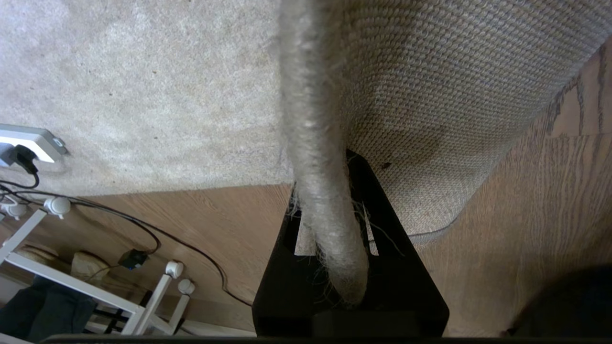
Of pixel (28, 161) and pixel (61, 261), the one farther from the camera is pixel (61, 261).
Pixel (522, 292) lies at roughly 61.4 cm from the camera.
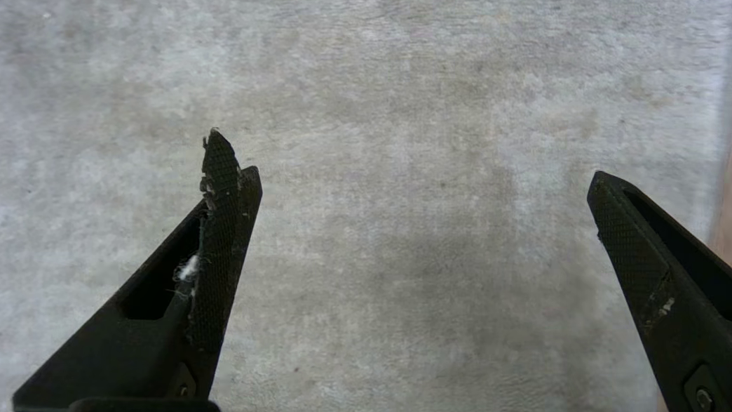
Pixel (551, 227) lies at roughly 38.5 cm from the camera.
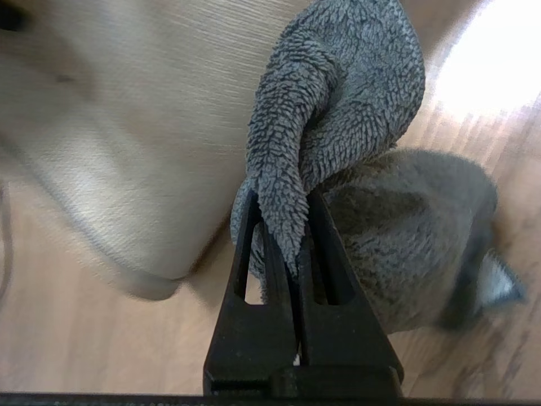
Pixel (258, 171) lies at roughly 10.7 cm from the camera.
